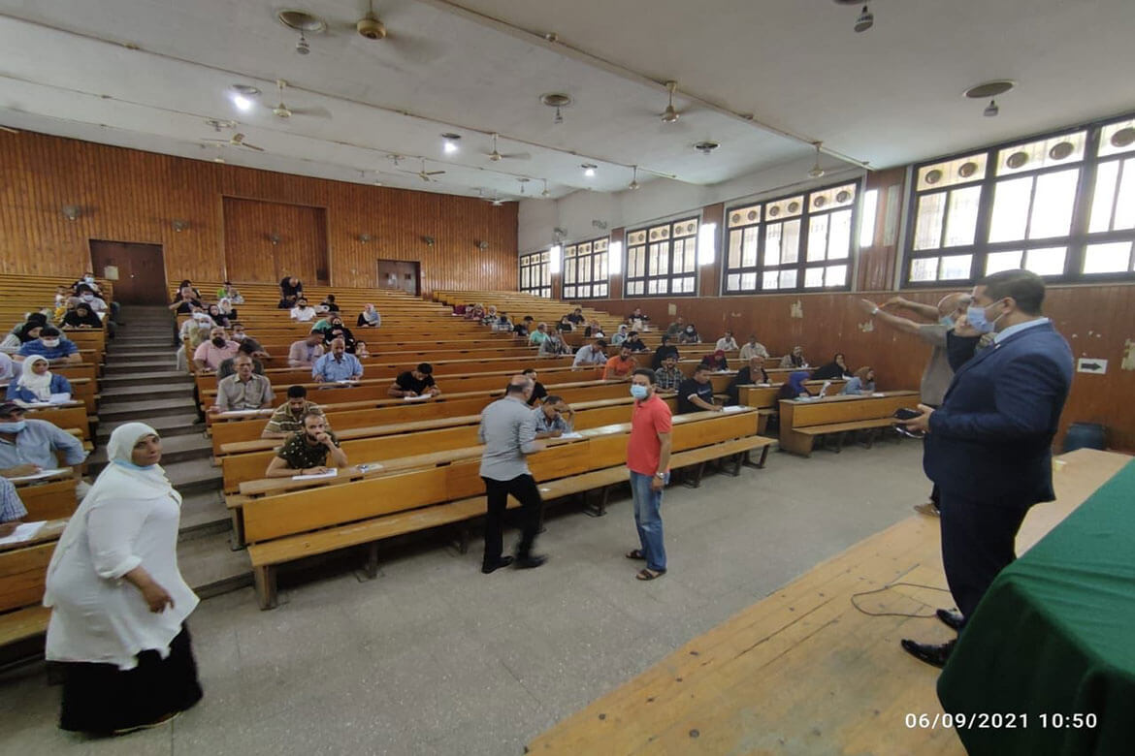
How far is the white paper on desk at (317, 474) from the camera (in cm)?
330.7
